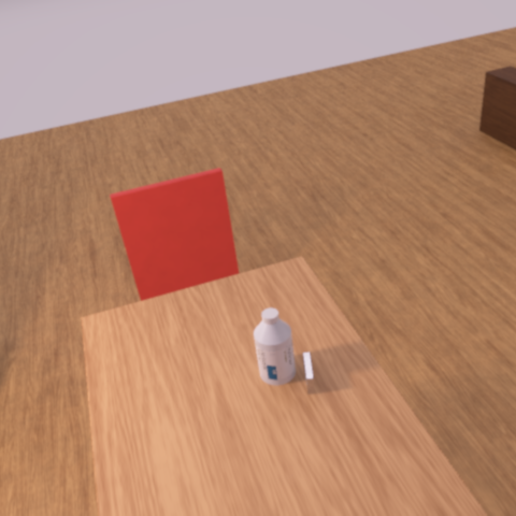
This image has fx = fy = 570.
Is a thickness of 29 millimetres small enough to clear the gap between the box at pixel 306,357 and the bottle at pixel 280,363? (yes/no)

No

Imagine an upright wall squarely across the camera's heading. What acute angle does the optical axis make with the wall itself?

Approximately 56 deg

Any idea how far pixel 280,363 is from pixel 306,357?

Approximately 57 millimetres

